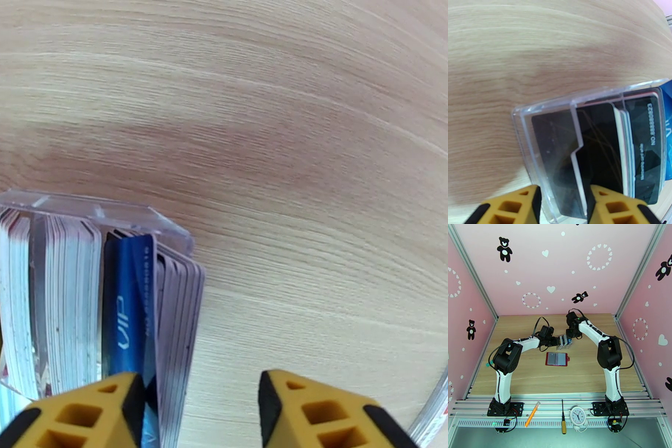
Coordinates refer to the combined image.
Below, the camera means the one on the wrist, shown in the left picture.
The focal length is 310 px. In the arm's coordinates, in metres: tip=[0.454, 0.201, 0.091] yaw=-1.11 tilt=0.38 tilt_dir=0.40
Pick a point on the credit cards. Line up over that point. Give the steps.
Credit cards: at (71, 295)
Going straight down, the gripper lands at: (198, 304)
Gap right in the image ~ -0.046 m
Gap up in the image ~ 0.026 m
Image right, in the arm's axes = (cos(yaw), sin(yaw)) = (cos(-1.11), sin(-1.11)) = (0.445, -0.896)
Image up, in the arm's axes = (-sin(yaw), cos(yaw)) = (0.896, 0.445)
Move = gap right * image right + gap up * image up = -0.046 * (0.445, -0.896) + 0.026 * (0.896, 0.445) = (0.003, 0.053) m
Target = tip + move = (0.454, 0.201) + (0.003, 0.053) = (0.457, 0.254) m
Distance to move = sqrt(0.003**2 + 0.053**2) = 0.053 m
Lined up already (within 0.02 m)? 0.053 >= 0.02, so no
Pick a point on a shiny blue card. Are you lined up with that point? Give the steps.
Shiny blue card: at (128, 310)
Going straight down, the gripper lands at: (198, 304)
Gap right in the image ~ -0.025 m
Gap up in the image ~ 0.022 m
Image right, in the arm's axes = (cos(yaw), sin(yaw)) = (cos(-1.11), sin(-1.11)) = (0.445, -0.896)
Image up, in the arm's axes = (-sin(yaw), cos(yaw)) = (0.896, 0.445)
Move = gap right * image right + gap up * image up = -0.025 * (0.445, -0.896) + 0.022 * (0.896, 0.445) = (0.009, 0.032) m
Target = tip + move = (0.454, 0.201) + (0.009, 0.032) = (0.463, 0.233) m
Distance to move = sqrt(0.009**2 + 0.032**2) = 0.033 m
Lined up (within 0.02 m)? 0.033 >= 0.02, so no
